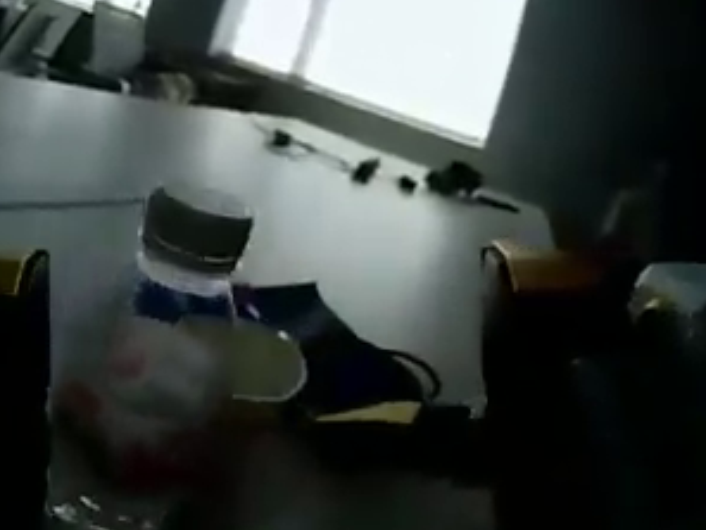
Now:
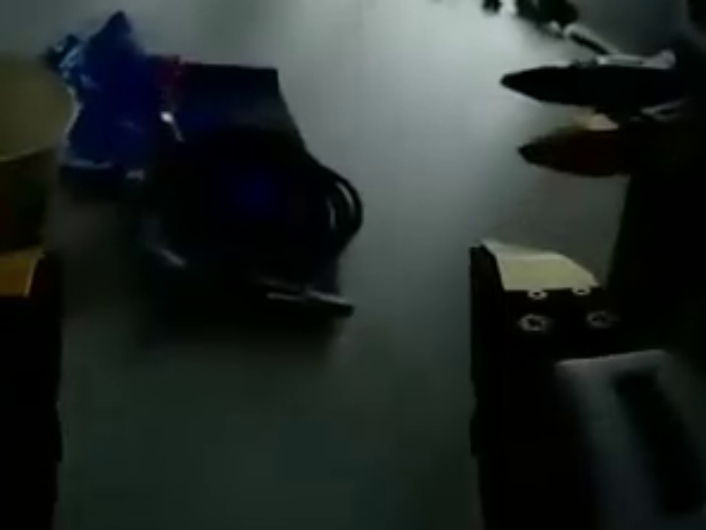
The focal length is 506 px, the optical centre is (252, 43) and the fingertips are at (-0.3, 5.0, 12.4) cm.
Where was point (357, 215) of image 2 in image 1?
[434, 387]
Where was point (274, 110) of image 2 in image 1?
[324, 318]
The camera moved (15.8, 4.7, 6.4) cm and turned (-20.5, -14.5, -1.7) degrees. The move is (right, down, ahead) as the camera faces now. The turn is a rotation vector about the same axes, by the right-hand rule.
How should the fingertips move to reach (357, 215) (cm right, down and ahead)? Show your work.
Same point in image 1: (434, 387)
Lens distortion: too large to triangulate
Estimated depth ~ 28.1 cm
Right of the camera ~ 6.2 cm
Down from the camera ~ 10.1 cm
Offset = (right, down, depth) - fingertips = (6.2, 10.1, 28.1) - (-0.3, 5.0, 12.4) = (6.5, 5.1, 15.7) cm
Between the fingers? no
